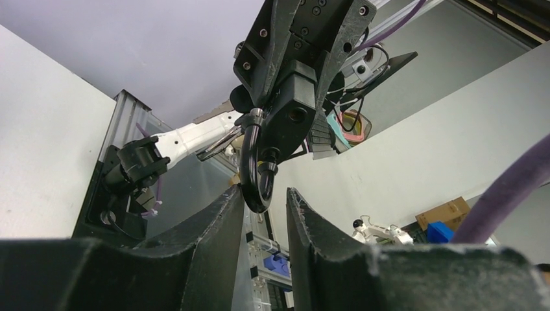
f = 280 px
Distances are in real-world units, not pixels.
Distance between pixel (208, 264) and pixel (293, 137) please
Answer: Around 0.11 m.
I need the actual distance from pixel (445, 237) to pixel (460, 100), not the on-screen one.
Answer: Approximately 1.26 m.
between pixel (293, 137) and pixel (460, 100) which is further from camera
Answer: It would be pixel (460, 100).
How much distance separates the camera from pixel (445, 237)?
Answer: Close to 1.76 m.
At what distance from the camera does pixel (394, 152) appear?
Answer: Somewhere near 2.48 m.
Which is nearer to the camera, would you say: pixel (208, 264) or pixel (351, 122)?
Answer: Pixel (208, 264) is nearer the lens.
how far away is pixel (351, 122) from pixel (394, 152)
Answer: Estimated: 0.60 m.
